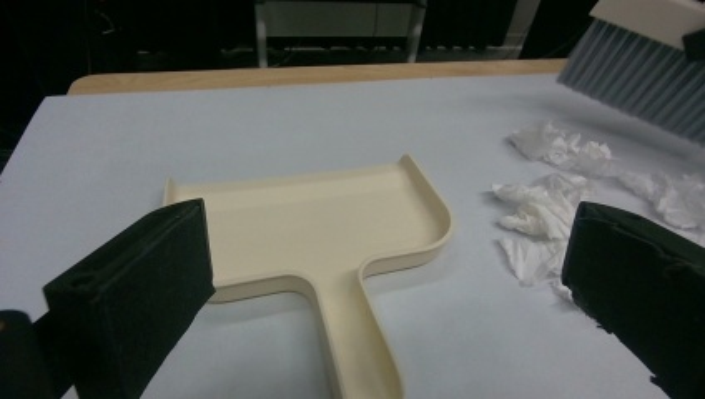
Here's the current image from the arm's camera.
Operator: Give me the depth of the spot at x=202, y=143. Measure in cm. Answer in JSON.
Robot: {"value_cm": 29.5}
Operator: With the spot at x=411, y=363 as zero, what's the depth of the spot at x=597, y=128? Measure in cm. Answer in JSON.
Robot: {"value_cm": 21.3}
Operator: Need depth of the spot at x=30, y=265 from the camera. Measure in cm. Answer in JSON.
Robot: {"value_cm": 19.6}
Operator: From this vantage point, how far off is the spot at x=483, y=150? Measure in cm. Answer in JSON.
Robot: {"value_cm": 33.0}
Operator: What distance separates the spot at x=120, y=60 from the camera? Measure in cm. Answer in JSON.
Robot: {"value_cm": 146.8}
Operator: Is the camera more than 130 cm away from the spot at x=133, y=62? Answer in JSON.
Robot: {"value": true}
